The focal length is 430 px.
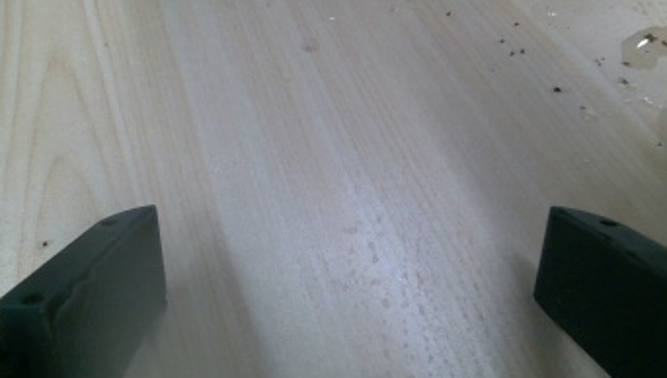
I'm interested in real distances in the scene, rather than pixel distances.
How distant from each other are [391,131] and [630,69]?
8.1 cm

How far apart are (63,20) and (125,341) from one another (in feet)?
0.41

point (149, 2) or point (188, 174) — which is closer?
point (188, 174)

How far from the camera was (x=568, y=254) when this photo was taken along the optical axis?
79 millimetres

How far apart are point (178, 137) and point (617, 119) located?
0.419 ft

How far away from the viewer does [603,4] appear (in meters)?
0.15

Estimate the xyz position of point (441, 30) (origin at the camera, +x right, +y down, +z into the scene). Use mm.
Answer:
(36, -53, 145)

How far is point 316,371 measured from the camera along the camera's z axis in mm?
91

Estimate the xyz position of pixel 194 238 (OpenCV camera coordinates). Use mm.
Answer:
(-35, 13, 104)

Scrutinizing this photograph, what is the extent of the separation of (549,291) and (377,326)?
0.120 ft

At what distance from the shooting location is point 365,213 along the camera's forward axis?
11.0 centimetres

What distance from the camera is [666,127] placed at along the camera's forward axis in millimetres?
127

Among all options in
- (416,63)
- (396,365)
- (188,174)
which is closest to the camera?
(396,365)

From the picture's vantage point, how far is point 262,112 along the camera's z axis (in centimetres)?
12.5

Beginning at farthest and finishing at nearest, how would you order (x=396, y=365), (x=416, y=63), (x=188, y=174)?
(x=416, y=63), (x=188, y=174), (x=396, y=365)

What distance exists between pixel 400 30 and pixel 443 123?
40mm

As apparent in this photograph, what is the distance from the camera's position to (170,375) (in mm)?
89

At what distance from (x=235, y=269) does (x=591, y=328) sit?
7.4 centimetres

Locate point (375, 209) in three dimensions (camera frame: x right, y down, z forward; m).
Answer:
(0.011, 0.005, 0.111)

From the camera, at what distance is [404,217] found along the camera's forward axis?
0.361 ft

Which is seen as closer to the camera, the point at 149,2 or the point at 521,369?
the point at 521,369

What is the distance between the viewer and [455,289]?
0.332 feet

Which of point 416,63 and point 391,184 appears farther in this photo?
point 416,63
